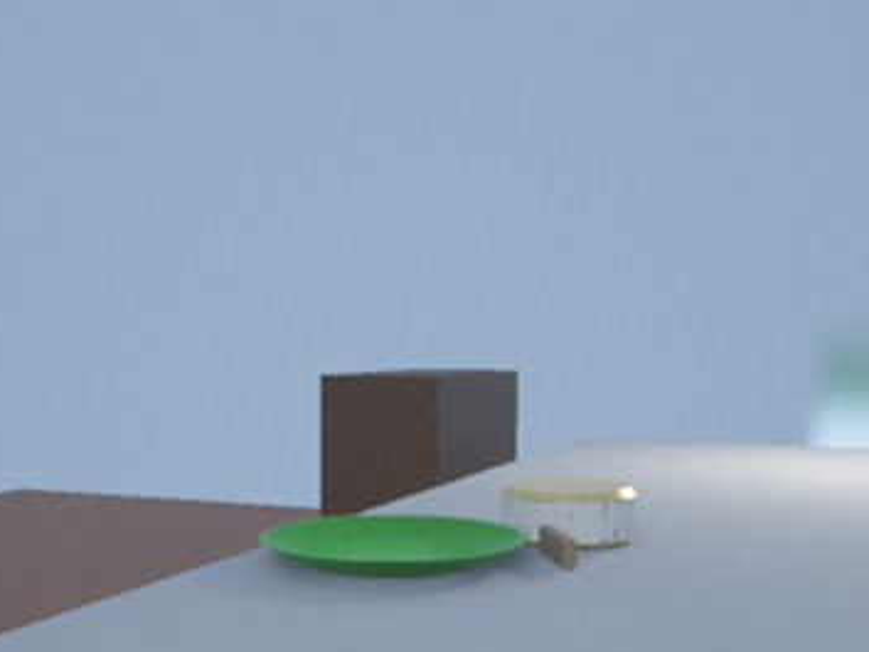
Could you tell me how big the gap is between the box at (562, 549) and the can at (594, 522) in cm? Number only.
0.7
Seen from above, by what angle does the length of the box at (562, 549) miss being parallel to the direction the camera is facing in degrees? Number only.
10
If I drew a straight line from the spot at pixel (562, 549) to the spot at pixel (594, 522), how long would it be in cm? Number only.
5.9
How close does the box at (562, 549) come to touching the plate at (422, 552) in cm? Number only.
1.2
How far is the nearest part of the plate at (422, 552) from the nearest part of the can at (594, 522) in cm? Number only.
1.2
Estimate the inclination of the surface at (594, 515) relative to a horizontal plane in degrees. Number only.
90
